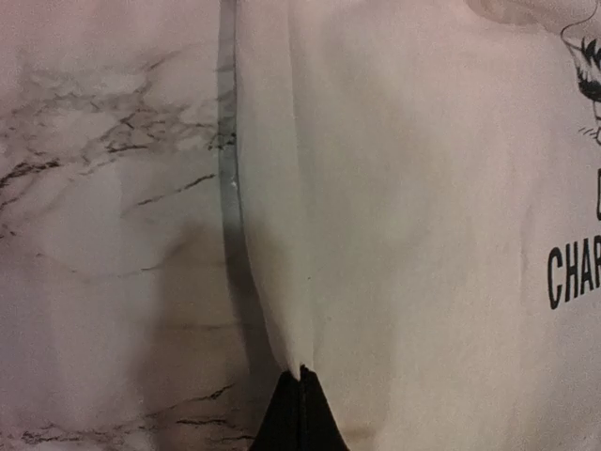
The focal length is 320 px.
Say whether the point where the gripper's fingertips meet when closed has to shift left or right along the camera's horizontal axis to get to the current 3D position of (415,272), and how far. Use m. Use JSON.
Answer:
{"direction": "right", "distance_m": 0.040}

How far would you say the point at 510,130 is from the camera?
119mm

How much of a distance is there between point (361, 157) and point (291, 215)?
0.030 meters

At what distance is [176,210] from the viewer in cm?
9.2

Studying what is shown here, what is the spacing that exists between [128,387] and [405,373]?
0.316 ft

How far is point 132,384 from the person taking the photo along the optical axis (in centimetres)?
8.7

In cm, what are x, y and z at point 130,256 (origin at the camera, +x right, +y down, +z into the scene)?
(-5.2, 1.1, 8.9)

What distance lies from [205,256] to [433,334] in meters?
0.084

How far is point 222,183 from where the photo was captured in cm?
9.4

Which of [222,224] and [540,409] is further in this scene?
[540,409]

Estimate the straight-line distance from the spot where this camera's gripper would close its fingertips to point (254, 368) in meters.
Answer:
0.015

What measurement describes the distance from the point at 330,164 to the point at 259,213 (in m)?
0.027

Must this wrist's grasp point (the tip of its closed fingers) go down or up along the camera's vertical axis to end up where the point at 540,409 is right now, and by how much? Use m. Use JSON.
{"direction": "down", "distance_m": 0.049}

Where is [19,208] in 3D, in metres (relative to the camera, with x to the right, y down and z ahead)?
(-0.097, -0.004, 0.082)

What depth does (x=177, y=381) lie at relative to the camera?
0.090m

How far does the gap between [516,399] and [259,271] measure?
0.458ft

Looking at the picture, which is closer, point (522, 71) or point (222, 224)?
point (222, 224)

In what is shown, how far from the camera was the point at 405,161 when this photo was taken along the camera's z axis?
0.106 metres

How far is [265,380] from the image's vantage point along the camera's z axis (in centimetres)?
9.5

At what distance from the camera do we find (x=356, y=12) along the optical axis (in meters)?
0.106

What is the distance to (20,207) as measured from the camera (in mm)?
82

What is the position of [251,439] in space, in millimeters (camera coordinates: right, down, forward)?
(-16, 76, 93)

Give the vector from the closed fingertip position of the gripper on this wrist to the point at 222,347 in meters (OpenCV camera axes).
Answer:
(-0.024, -0.013, 0.000)

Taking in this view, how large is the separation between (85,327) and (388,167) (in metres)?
0.115

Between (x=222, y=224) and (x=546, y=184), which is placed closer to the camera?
(x=222, y=224)
